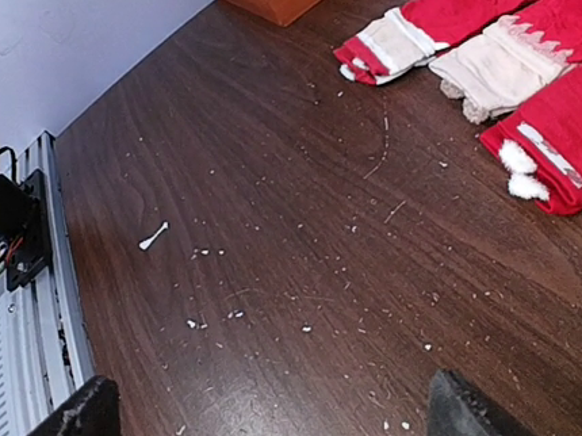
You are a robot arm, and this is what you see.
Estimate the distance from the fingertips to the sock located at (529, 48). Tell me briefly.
Roughly 292 millimeters.
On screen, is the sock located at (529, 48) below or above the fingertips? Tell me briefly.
In the photo, the sock located at (529, 48) is above the fingertips.
